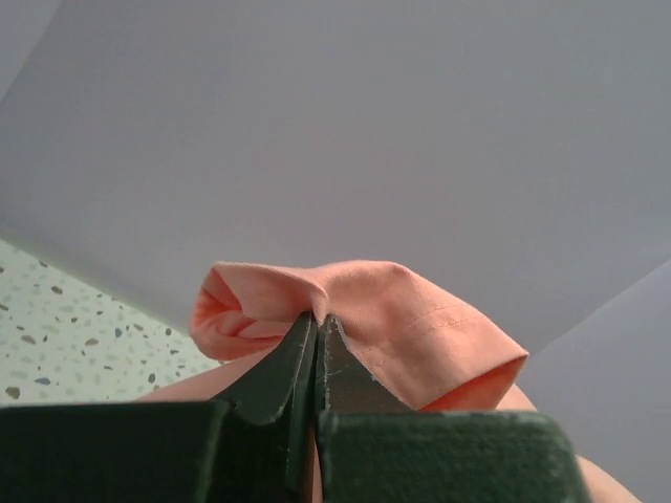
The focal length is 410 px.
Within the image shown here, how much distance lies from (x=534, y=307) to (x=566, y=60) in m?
0.536

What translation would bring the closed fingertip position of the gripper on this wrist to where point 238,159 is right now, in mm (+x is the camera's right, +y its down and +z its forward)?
(-169, -187, 548)

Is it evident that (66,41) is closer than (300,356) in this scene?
No

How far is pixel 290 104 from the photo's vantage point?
65.8 cm

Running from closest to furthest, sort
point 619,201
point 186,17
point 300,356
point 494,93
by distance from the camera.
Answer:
point 300,356 → point 186,17 → point 494,93 → point 619,201

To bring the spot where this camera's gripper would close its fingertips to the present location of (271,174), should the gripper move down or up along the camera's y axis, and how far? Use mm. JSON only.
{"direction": "up", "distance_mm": 165}

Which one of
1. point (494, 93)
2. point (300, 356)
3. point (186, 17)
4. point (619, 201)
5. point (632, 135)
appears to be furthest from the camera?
point (619, 201)

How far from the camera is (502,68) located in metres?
0.659

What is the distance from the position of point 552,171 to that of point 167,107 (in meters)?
0.687

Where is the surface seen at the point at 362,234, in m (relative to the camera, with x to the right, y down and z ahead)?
(0.039, -0.040, 0.803)

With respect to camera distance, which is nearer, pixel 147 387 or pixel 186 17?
pixel 186 17

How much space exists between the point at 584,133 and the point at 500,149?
0.152m

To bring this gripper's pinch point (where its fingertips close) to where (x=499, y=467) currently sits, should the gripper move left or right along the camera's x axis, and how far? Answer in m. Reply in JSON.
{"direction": "right", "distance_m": 0.020}

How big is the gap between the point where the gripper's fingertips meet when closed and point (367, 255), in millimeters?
686

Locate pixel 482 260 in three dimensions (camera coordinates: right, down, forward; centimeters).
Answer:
(29.8, 1.2, 86.6)

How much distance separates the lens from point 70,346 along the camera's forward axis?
64.4cm

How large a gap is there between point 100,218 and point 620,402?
3.591 ft

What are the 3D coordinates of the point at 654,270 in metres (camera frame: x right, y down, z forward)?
(0.716, 0.037, 0.925)

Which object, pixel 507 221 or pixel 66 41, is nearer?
pixel 66 41

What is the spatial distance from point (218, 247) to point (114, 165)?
0.224m

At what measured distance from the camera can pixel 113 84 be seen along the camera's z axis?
0.615m

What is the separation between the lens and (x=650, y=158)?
0.759 meters

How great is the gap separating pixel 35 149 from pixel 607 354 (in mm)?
1198

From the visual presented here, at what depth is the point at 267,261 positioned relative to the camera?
812 millimetres

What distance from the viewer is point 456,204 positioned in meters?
0.788

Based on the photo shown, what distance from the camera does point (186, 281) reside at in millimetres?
811

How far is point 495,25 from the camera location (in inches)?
24.56
